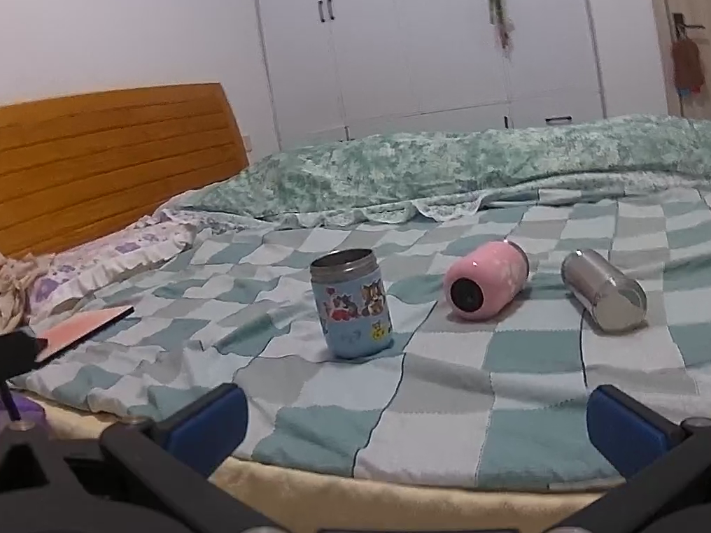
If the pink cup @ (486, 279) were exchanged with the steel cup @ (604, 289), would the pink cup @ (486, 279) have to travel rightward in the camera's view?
yes
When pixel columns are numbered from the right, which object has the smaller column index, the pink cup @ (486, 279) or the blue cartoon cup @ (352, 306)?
the pink cup
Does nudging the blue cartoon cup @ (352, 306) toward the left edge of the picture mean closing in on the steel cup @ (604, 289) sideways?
no
